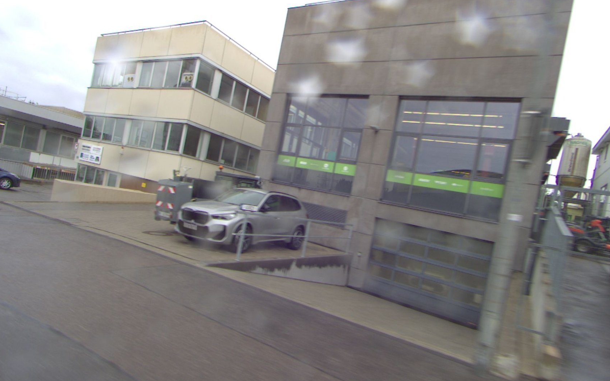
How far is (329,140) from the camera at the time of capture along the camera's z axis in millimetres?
18950

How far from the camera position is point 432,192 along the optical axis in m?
11.6

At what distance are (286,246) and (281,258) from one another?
9.22ft

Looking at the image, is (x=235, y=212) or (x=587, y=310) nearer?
(x=587, y=310)

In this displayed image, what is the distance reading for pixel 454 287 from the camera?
10.8 m

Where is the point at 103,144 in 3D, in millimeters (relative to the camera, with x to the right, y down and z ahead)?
(-12202, -2704, 21525)

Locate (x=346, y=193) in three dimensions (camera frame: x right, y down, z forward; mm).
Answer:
(1528, 99, 13131)

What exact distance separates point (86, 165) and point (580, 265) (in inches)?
973

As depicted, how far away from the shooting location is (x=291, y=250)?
10.8m

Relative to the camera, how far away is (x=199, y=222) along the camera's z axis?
8.25 meters

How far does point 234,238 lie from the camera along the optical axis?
8368 mm

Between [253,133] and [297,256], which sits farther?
[253,133]

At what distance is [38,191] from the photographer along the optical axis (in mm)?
21517

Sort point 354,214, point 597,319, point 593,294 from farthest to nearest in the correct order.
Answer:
1. point 354,214
2. point 593,294
3. point 597,319

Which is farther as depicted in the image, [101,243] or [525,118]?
[101,243]

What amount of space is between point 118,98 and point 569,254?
23.0 m

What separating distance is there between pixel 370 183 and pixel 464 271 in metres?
4.01

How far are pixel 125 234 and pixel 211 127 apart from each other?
11273mm

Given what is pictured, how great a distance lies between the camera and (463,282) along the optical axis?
35.3 ft

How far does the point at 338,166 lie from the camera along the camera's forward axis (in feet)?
44.0

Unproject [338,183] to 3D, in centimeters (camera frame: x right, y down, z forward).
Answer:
(126, -26, 1333)

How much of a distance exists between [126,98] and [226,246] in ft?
53.6

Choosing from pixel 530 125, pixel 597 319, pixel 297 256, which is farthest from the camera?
pixel 297 256
